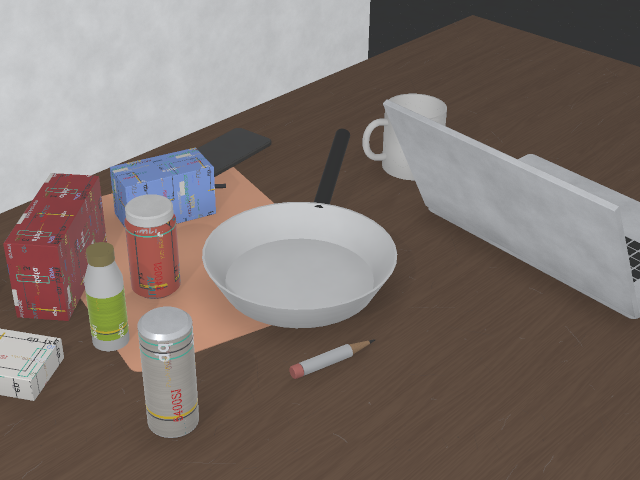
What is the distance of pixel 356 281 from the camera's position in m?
1.263

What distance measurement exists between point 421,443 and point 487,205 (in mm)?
360

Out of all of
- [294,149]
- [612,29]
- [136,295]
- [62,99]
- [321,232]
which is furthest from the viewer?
[612,29]

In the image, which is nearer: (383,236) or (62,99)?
(383,236)

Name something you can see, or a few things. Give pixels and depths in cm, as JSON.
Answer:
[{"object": "can", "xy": [169, 371], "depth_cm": 98.1}, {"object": "laptop", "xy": [528, 209], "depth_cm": 119.1}]

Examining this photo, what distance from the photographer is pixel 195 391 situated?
102.2 centimetres

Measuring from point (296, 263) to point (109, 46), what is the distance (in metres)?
0.705

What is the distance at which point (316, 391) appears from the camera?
109.7 cm

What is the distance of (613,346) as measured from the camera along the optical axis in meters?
1.169

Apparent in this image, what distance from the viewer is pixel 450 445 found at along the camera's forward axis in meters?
1.030

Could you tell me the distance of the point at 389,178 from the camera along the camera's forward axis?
149.6 centimetres

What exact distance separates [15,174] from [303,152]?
0.533 m

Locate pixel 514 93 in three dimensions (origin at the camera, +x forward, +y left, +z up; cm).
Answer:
(175.5, -33.8, 25.5)

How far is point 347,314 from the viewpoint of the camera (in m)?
1.192

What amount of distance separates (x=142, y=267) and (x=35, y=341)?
156mm

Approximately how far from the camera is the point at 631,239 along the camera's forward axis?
133.9 cm

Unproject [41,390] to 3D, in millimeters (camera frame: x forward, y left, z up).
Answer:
(1091, 301, -163)

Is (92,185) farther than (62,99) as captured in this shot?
No
